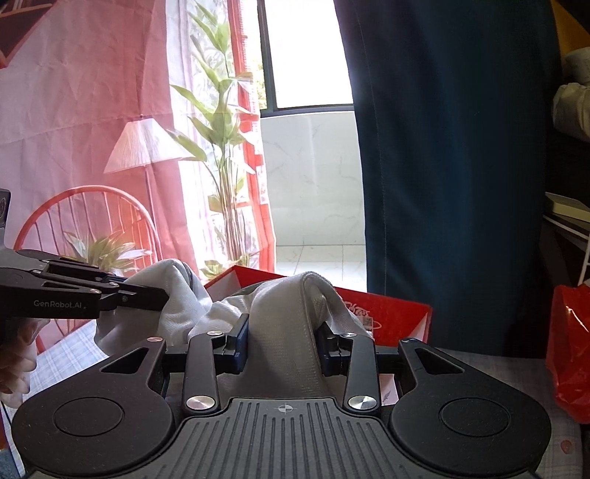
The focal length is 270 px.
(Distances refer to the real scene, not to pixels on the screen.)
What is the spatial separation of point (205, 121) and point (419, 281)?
0.73 m

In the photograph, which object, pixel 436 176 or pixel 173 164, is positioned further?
pixel 173 164

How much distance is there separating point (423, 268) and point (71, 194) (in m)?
0.70

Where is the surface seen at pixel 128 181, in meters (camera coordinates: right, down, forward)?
(-0.379, -0.188, 0.586)

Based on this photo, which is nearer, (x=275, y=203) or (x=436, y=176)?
(x=436, y=176)

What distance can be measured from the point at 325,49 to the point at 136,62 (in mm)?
1676

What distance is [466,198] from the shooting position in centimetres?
28.7

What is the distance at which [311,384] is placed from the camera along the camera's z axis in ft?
0.39

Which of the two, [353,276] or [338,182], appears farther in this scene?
[338,182]

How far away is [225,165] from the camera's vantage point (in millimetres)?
857

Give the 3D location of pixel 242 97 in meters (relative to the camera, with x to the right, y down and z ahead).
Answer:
(-0.139, -0.564, 0.847)

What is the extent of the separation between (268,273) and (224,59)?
2.574ft

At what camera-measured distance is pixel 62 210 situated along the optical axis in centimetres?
45.4

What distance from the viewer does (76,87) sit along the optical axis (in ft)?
1.29

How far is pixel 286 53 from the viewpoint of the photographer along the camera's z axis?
167.6 cm

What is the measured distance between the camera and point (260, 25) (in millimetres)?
1573

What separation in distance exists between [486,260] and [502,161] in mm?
135

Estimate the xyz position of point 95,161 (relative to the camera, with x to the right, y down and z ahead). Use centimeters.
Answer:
(-42.6, -22.1, 49.8)

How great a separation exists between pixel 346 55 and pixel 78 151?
56.5 centimetres

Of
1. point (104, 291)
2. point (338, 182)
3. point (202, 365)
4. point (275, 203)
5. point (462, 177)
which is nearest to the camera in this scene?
point (202, 365)

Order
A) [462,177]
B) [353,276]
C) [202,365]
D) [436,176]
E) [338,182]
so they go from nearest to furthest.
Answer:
[202,365]
[462,177]
[436,176]
[353,276]
[338,182]

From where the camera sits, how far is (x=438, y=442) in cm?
3.8

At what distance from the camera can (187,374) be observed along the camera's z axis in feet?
0.22
